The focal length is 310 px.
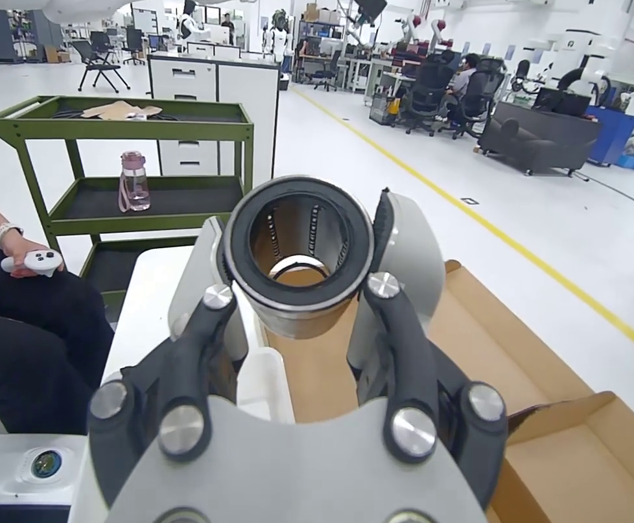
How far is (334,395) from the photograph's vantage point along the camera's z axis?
0.454 metres

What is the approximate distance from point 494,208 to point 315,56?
4.357 m

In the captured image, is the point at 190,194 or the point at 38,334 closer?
the point at 38,334

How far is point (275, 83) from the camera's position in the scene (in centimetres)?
164.5

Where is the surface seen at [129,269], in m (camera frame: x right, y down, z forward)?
(-0.759, 0.034, 1.238)

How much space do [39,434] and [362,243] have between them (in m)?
0.825

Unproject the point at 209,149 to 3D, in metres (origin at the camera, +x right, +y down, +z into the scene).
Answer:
(-0.685, -0.702, 1.852)

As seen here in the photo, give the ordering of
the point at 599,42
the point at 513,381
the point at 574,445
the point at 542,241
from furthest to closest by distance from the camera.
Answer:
1. the point at 599,42
2. the point at 542,241
3. the point at 513,381
4. the point at 574,445

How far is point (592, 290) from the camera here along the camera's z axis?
154.2 cm

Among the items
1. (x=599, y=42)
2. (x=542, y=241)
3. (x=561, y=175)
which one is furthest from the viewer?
(x=561, y=175)

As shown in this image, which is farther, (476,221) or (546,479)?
(476,221)

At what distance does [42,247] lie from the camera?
65.0 centimetres

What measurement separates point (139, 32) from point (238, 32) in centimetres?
150.9

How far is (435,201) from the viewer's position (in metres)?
2.208

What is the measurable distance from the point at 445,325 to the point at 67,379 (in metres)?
0.737

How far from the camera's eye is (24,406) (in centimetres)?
58.5

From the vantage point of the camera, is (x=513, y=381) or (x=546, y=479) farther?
(x=513, y=381)

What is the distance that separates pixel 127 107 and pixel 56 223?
43.5 centimetres

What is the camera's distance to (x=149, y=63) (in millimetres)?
1394

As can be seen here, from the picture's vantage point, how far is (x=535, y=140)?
2.559 m

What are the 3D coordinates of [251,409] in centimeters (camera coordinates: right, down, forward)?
(-8.8, 19.4, 43.3)

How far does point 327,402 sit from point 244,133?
2.483ft

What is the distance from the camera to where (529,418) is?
1.136ft
